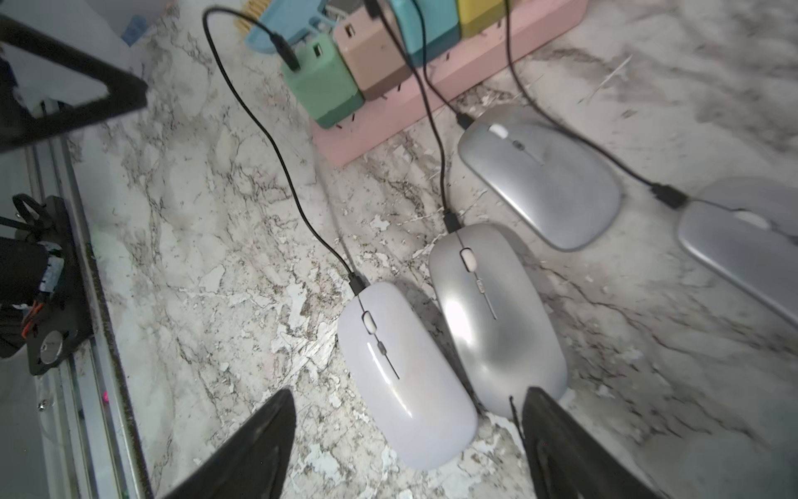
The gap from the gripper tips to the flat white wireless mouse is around 0.073 metres.
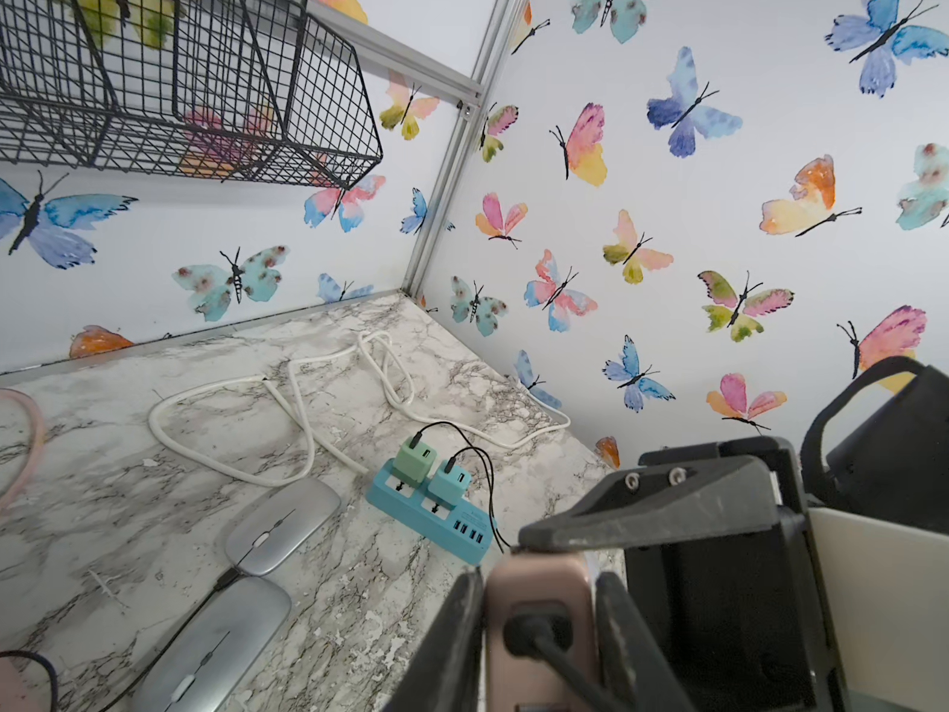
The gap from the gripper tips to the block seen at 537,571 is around 0.012 metres.
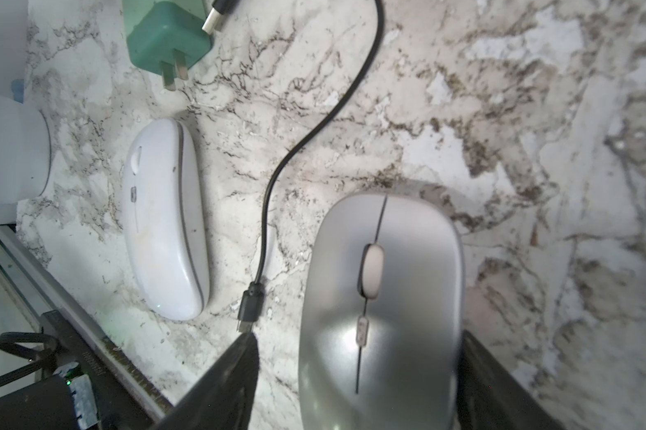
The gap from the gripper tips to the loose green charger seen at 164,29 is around 0.165 metres.
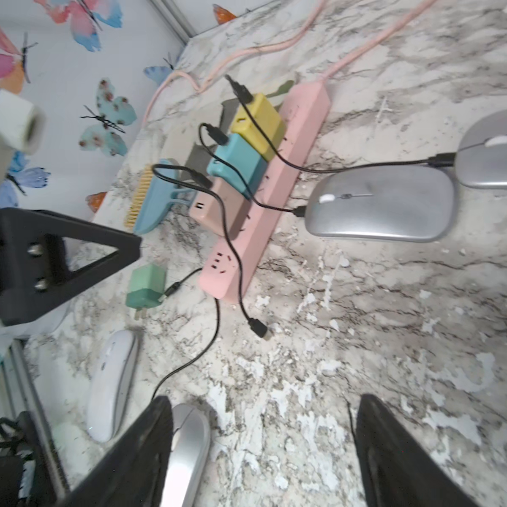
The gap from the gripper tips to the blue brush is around 0.401 metres.
